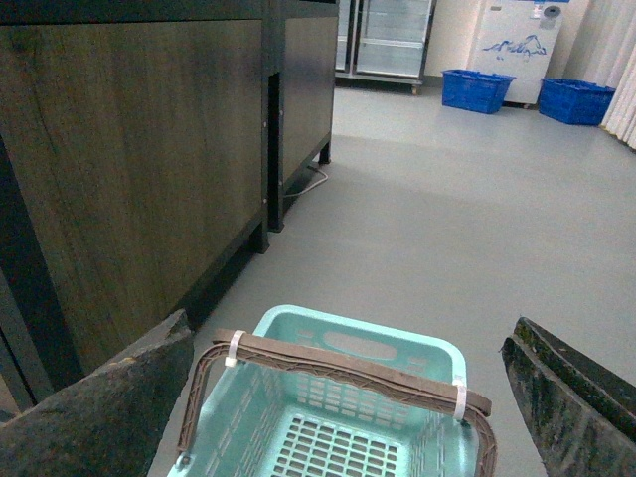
i need the depth for the dark wooden cabinet at (130, 169)
About 0.502 meters.

From the dark wooden cabinet at (130, 169), how far is point (205, 100)?
0.215 meters or so.

Estimate the distance between the camera and point (12, 261).
I'd say 0.363 meters.

How far does point (168, 296) sit from point (12, 261)?
Looks like 0.284 meters.

Please identify which of point (224, 162) and point (622, 431) is nearest the camera.
Point (622, 431) is closer to the camera.

How far would I have to move to get from point (622, 431) to point (161, 280) in a straight line?
Looks like 0.614 meters.

Which of point (591, 364) and point (205, 100) is the camera farther from?
point (205, 100)

What's the distance to point (161, 280) from the camera position?
The depth is 0.607 meters.

